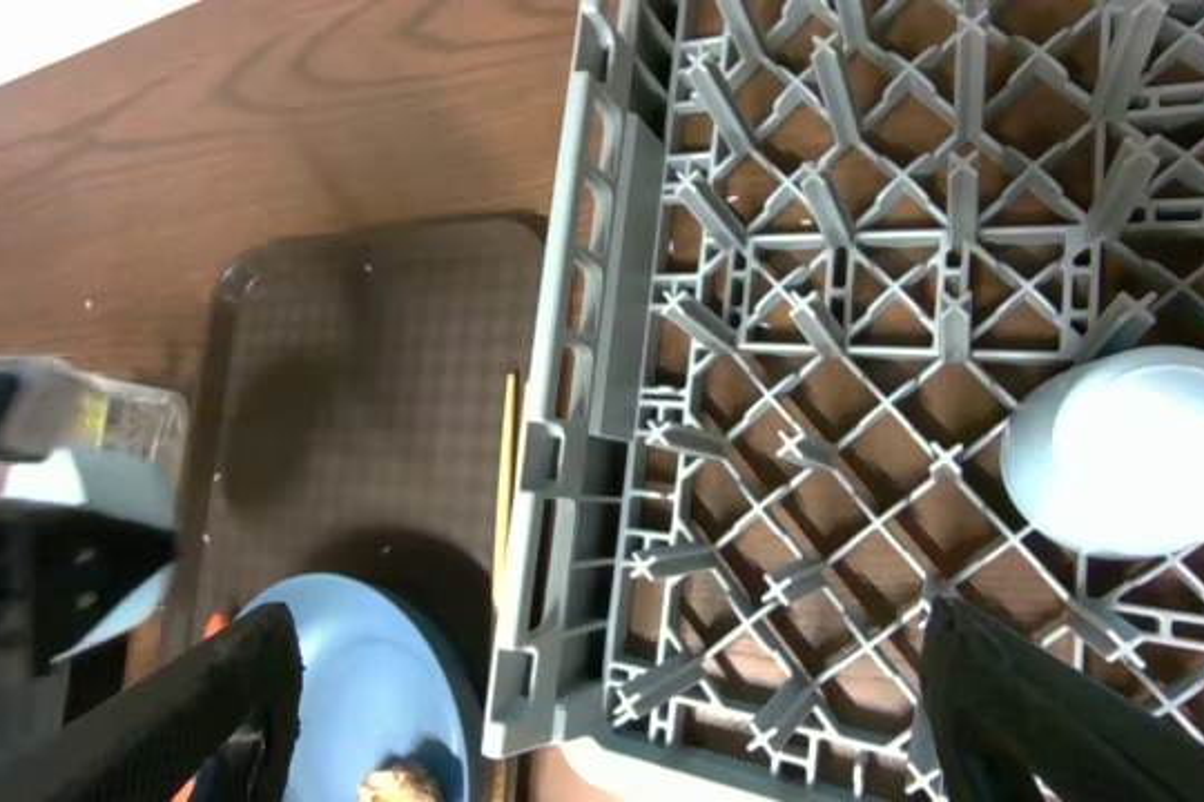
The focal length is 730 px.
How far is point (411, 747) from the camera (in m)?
0.420
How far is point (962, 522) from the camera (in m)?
0.318
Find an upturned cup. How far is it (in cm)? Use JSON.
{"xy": [1149, 455], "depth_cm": 20.6}
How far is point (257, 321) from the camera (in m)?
0.535
